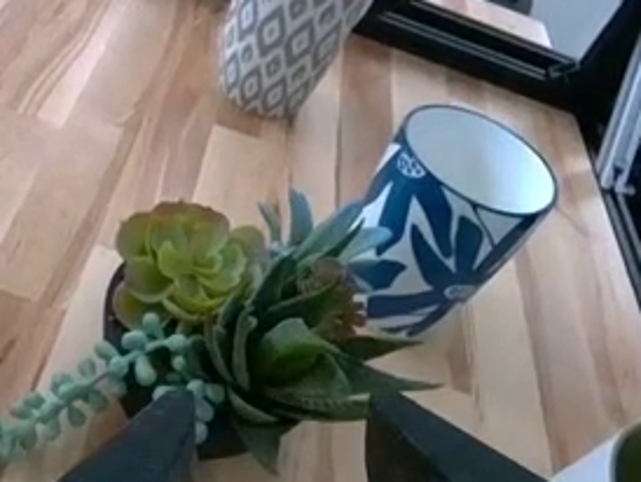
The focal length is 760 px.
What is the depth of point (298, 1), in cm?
46.2
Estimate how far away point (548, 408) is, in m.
0.43
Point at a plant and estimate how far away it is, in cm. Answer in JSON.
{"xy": [195, 260], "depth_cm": 30.7}
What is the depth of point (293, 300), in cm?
27.4
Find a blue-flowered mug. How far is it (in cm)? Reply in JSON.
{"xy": [459, 197], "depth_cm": 34.6}
